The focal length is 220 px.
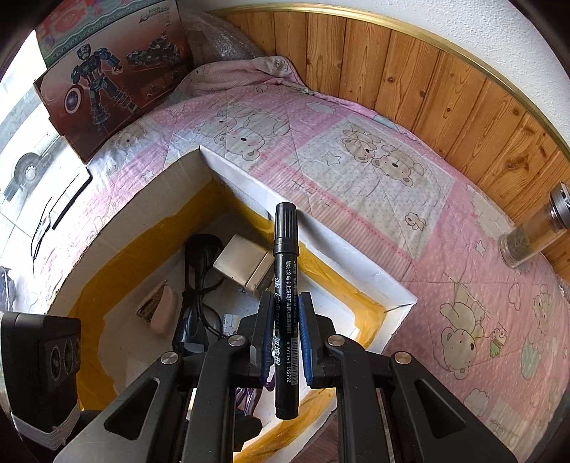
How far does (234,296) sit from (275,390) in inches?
5.86

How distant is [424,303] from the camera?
227 mm

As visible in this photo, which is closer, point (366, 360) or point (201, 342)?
point (366, 360)

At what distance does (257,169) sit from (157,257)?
0.196 m

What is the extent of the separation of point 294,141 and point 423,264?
0.283m

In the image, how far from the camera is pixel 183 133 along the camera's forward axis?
15.13 inches

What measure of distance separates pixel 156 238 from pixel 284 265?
0.159 metres

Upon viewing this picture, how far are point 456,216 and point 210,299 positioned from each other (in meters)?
0.391

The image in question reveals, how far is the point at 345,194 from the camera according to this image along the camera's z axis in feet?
0.983

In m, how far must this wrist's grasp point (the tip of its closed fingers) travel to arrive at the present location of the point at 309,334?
0.046

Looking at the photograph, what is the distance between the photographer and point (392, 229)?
0.273 metres

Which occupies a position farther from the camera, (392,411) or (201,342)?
(201,342)

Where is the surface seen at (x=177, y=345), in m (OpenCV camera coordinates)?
(-0.114, 0.110, 0.194)

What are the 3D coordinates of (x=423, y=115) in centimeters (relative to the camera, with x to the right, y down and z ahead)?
(27.0, -24.5, 31.0)

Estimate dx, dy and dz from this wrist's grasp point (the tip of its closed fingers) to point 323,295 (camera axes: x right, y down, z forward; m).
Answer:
(0.041, 0.023, 0.103)

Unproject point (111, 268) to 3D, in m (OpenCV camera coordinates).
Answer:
(-0.182, 0.028, 0.176)

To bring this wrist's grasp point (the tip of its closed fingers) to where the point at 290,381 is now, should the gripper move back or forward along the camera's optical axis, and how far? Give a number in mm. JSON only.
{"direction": "back", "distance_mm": 27}

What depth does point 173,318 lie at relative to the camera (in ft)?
0.742

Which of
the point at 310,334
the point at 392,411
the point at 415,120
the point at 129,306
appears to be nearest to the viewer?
the point at 392,411

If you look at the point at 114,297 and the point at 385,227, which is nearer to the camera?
the point at 114,297

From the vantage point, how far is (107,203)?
31.7 centimetres

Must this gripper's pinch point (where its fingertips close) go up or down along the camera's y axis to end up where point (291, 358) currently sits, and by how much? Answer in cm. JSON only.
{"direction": "down", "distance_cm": 2.7}

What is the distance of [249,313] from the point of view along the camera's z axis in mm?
233

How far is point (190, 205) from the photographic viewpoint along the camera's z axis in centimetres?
21.8

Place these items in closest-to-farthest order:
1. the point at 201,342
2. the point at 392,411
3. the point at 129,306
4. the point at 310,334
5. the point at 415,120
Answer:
the point at 392,411
the point at 310,334
the point at 201,342
the point at 129,306
the point at 415,120

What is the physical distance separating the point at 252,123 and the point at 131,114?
0.401 meters

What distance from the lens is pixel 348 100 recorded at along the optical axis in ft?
1.324
